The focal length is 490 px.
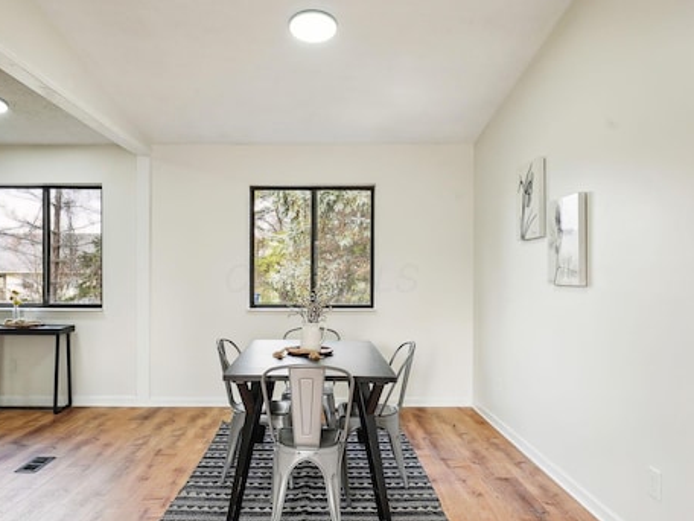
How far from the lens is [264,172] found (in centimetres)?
460

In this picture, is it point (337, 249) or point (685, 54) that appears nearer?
point (685, 54)

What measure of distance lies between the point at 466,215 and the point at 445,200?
25cm

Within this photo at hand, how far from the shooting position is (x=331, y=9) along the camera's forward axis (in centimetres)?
297

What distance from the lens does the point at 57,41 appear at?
2.93 meters

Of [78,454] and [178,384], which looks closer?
[78,454]

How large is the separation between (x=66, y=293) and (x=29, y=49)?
258 centimetres

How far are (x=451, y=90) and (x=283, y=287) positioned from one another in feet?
7.34

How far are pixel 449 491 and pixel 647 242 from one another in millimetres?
1665

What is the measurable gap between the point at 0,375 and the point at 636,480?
16.6 ft

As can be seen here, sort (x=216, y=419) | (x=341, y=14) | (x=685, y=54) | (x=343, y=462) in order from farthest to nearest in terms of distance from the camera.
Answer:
(x=216, y=419) > (x=341, y=14) > (x=343, y=462) > (x=685, y=54)

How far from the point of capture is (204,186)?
455 centimetres

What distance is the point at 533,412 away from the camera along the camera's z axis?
3321 mm

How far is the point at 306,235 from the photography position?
15.3 ft

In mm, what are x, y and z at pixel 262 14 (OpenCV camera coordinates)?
(-519, -1492, 2993)

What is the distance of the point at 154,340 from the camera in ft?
14.7

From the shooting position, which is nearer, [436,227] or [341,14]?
[341,14]

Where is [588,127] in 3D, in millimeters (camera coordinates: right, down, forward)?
(1296, -715, 2732)

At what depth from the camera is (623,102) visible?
7.98ft

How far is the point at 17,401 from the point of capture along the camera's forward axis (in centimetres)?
436

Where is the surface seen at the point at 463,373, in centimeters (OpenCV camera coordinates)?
(110, 108, 465)

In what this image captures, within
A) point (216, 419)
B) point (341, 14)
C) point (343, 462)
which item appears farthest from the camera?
point (216, 419)

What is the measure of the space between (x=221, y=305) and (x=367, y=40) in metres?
2.61
